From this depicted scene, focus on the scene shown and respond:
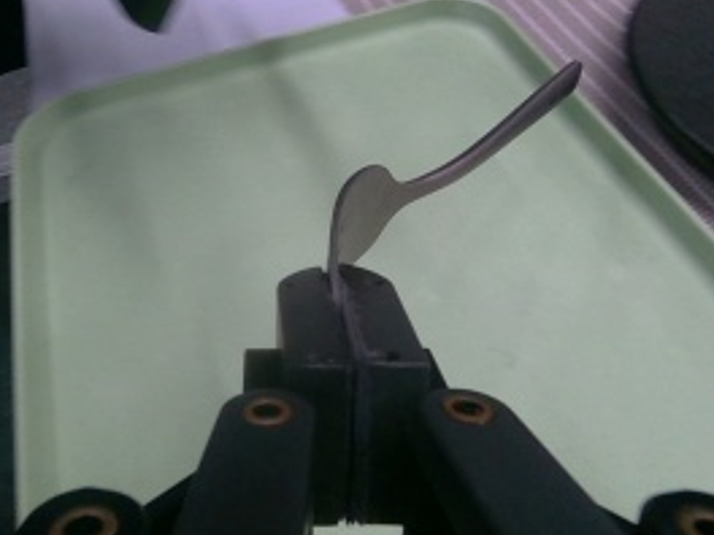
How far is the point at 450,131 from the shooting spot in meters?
0.293

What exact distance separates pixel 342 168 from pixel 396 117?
1.70 inches

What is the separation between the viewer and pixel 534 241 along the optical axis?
0.253 meters

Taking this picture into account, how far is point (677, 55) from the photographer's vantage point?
1.004 ft

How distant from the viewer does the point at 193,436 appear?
204 mm

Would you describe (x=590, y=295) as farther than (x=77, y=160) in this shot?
No

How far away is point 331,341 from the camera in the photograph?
86 millimetres

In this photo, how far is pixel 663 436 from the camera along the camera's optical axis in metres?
0.205

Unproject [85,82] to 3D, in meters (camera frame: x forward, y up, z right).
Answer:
(0.327, 0.108, -0.158)

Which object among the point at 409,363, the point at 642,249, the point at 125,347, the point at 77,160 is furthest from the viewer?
the point at 77,160

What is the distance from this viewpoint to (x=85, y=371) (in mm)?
218

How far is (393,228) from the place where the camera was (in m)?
0.258

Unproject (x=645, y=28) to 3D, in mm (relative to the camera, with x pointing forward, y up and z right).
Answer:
(317, 119, 142)

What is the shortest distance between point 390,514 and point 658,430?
0.159 m

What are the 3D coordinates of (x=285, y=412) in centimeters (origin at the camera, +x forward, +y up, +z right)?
(7.1, -1.8, -0.9)

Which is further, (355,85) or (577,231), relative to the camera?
(355,85)

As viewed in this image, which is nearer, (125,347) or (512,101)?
(125,347)

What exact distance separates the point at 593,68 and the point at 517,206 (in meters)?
0.107

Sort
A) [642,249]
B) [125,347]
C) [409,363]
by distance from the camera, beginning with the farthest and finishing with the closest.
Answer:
[642,249] > [125,347] > [409,363]

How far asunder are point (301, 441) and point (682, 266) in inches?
8.74

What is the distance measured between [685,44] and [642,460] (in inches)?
8.45

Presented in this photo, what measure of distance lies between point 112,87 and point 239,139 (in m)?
0.080

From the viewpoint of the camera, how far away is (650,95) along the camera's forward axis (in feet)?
0.938
